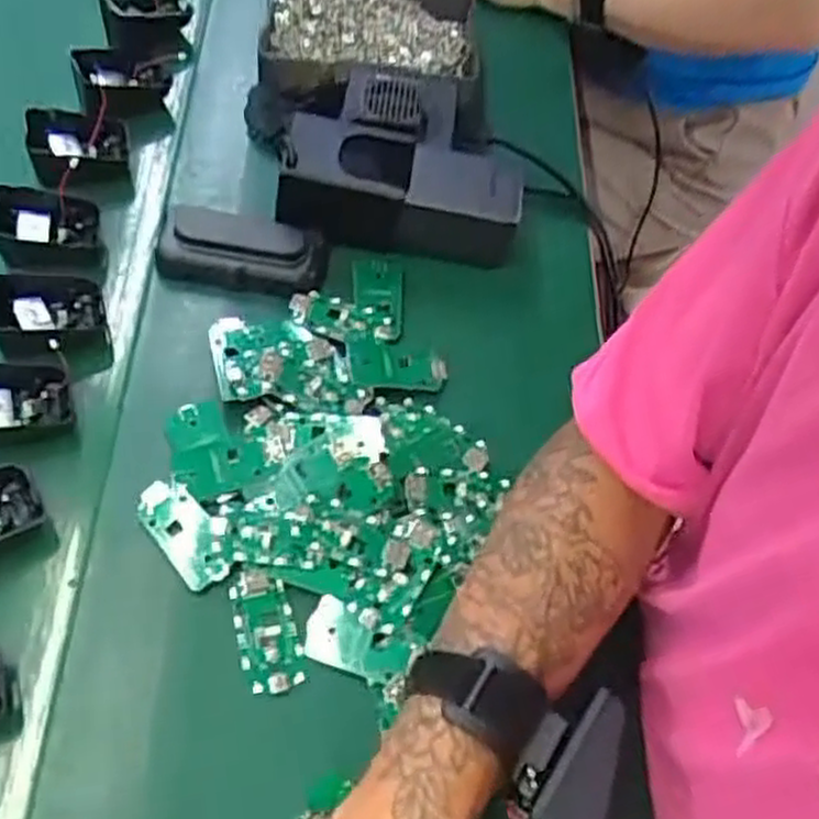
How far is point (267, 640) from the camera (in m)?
0.440
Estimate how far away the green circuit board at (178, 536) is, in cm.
46.2
